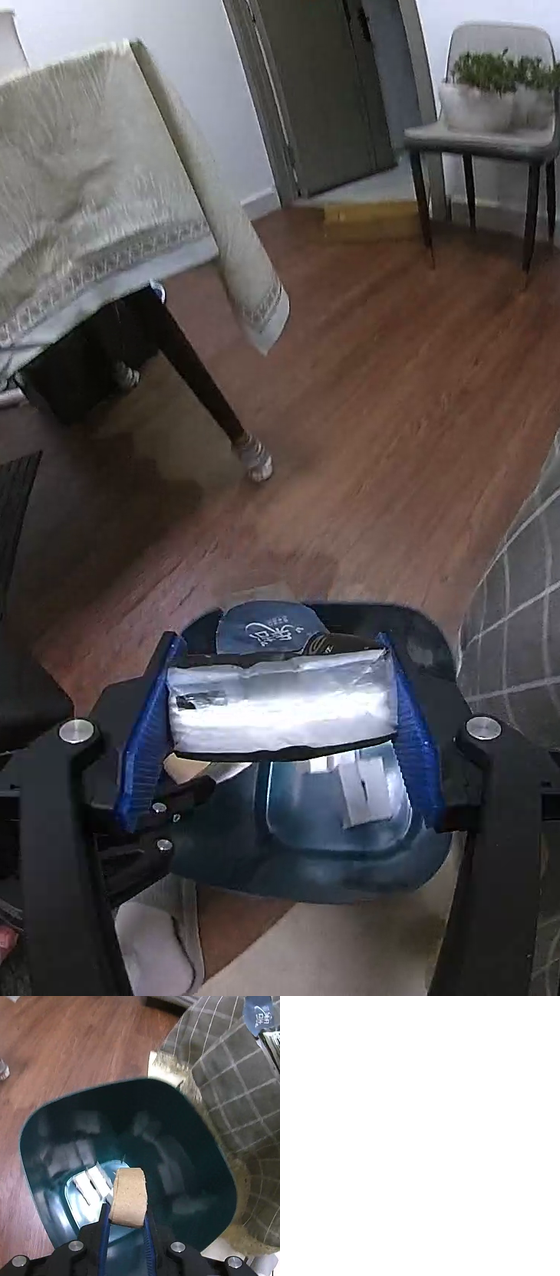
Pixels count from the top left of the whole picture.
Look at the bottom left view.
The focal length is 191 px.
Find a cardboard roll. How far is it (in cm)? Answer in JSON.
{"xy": [130, 1201], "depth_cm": 10.9}
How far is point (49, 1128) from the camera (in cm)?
23.2
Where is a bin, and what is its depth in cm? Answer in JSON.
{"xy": [189, 1117], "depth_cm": 25.3}
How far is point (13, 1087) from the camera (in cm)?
50.1
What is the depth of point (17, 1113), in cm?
47.9
